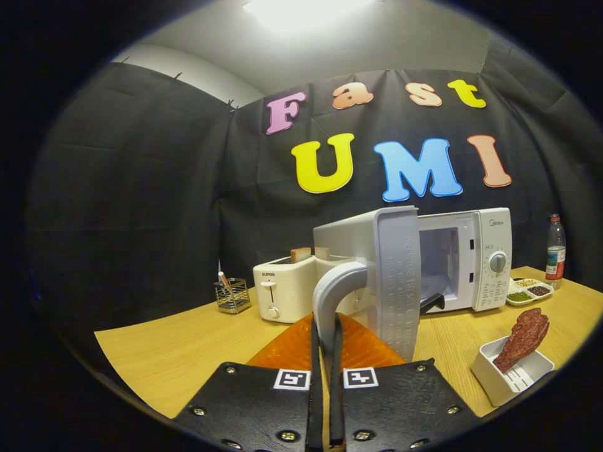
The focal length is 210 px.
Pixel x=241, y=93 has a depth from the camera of 1837 mm.
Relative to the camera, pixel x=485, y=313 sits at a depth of 237 mm.
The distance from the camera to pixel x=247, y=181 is 1019 mm.
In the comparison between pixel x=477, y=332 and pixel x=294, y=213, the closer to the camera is pixel x=477, y=332.
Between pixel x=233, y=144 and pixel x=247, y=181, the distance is 336 mm.
